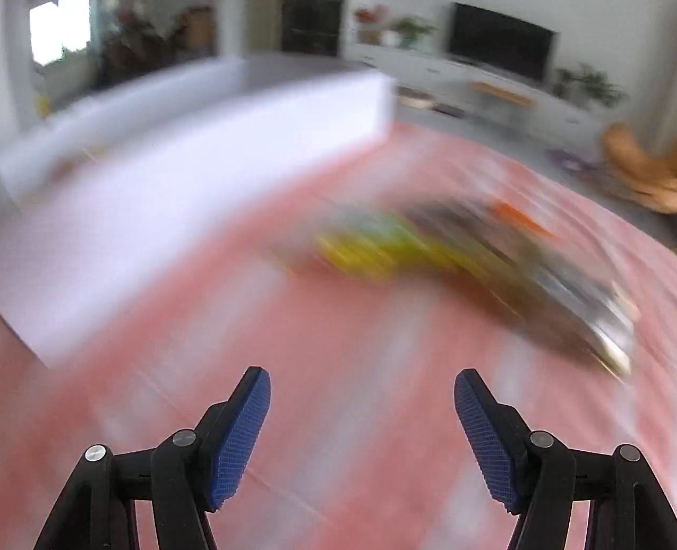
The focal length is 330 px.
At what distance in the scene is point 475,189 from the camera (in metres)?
0.35

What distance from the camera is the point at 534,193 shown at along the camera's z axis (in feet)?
1.20

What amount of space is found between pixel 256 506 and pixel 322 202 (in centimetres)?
26.7

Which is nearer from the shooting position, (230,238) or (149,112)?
(230,238)

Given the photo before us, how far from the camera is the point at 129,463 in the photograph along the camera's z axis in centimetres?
6.3

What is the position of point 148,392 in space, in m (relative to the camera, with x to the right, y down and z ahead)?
(-0.123, 0.073, 0.175)

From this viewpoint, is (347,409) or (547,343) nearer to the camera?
(347,409)

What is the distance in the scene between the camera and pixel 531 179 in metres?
0.39

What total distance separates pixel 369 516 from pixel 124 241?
0.22 metres

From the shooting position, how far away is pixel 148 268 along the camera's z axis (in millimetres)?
217

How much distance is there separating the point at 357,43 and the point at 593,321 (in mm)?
3155

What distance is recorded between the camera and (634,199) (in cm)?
114.8

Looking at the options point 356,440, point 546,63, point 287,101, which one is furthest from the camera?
point 546,63

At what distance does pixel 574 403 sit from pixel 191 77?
2.043ft

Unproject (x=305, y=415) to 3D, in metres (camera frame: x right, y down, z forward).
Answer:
(-0.019, 0.079, 0.173)

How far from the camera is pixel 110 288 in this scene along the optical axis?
193 mm

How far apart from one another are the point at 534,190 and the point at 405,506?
0.40m

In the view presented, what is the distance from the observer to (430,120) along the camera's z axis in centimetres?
211.7

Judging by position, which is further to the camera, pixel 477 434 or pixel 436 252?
pixel 436 252

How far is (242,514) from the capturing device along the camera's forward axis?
5.13 inches

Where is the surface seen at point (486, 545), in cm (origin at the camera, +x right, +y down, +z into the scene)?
(7.4, 14.0, 11.3)

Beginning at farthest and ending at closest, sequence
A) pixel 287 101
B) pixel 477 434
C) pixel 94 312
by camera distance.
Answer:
pixel 287 101 → pixel 94 312 → pixel 477 434

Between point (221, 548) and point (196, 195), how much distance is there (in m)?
0.23
